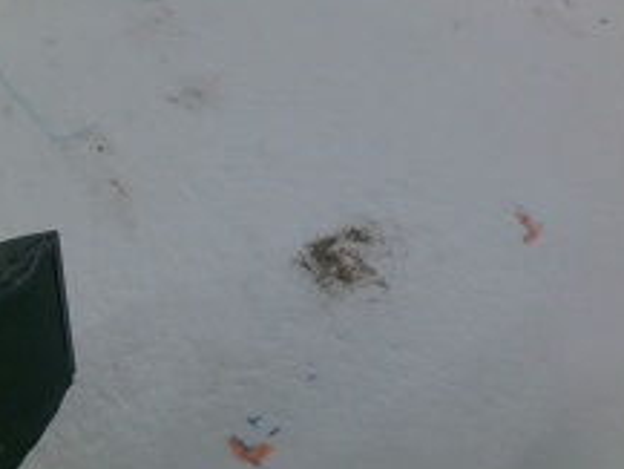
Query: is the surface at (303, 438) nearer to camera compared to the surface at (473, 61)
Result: Yes
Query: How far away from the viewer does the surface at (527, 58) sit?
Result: 22.7 cm
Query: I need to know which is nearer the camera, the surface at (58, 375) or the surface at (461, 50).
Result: The surface at (58, 375)
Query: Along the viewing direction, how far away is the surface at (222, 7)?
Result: 22.7 cm
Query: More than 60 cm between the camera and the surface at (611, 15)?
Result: No
